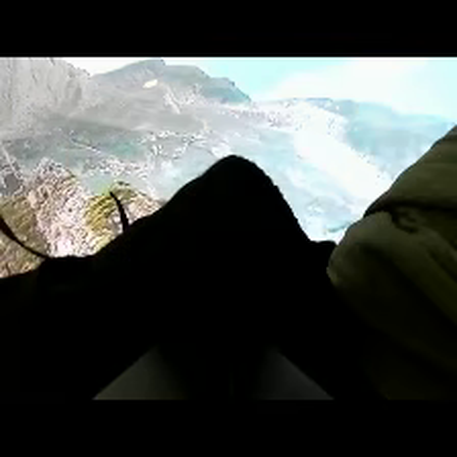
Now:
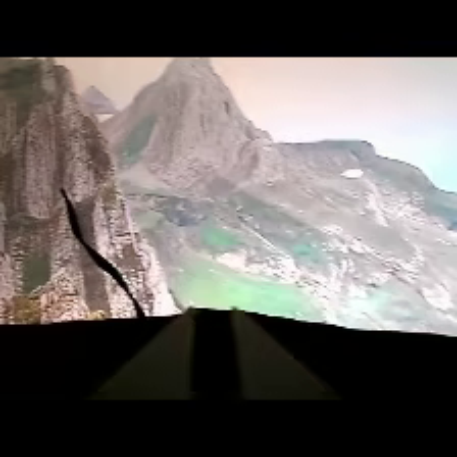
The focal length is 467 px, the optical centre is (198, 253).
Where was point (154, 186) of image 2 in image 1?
[1, 135]
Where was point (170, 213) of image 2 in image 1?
[18, 152]
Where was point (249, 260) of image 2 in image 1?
[86, 168]
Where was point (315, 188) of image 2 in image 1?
[126, 101]
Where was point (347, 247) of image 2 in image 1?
[156, 136]
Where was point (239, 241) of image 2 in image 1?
[76, 157]
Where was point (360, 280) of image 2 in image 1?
[168, 156]
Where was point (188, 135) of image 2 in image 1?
[23, 88]
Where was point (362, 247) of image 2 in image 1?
[166, 133]
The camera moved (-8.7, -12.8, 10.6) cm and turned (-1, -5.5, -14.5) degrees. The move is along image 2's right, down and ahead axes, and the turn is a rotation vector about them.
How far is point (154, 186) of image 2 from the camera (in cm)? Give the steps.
In image 1: (1, 135)
Lens distortion: small
Without the rotation = (1, 135) rotated by (1, 5.5, 14.5) degrees = (86, 91)
Disparity in y = 91 - 186 = -95 px
Pixels from centre = 91 - 253 = -162 px
Depth = (focal length * move down - pixels from centre * move ahead) / disparity = (467 * (-12.8) - (-162) * 10.6) / (-95) = (-5977.6 - (-1717.2)) / (-95) = -4260.4 / (-95) = 44.8 cm
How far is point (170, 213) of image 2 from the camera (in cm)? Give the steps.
In image 1: (18, 152)
Lens distortion: small
Without the rotation = (18, 152) rotated by (1, 5.5, 14.5) degrees = (97, 111)
Disparity in y = 111 - 213 = -102 px
Pixels from centre = 111 - 253 = -142 px
Depth = (focal length * move down - pixels from centre * move ahead) / disparity = (467 * (-12.8) - (-142) * 10.6) / (-102) = (-5977.6 - (-1505.2)) / (-102) = -4472.4 / (-102) = 43.8 cm
